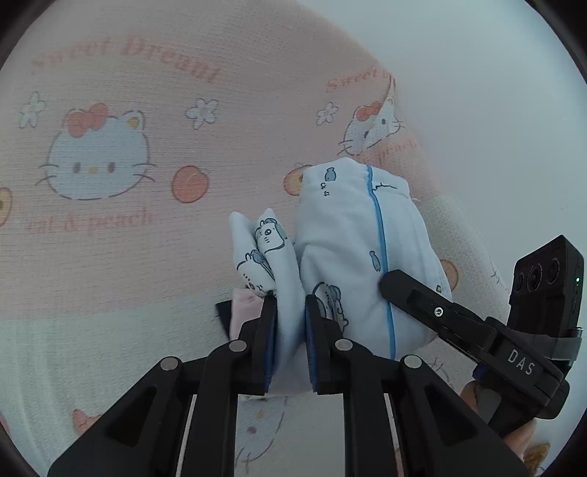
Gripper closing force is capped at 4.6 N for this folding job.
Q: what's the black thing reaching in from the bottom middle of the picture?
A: gripper fingers
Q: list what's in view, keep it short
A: printed pink bedding, bunched white cloth, black gripper, part of a hand, pale wall
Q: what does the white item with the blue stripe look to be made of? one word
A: fabric
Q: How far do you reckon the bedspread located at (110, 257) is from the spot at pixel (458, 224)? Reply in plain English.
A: The estimated distance from the spot at pixel (458, 224) to the bedspread located at (110, 257) is 567 mm.
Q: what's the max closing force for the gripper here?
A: The closing force is capped at 4.6 N.
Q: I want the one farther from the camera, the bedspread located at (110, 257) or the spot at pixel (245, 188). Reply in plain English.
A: Checking the bedspread located at (110, 257) against the spot at pixel (245, 188), the farther from the camera turns out to be the spot at pixel (245, 188).
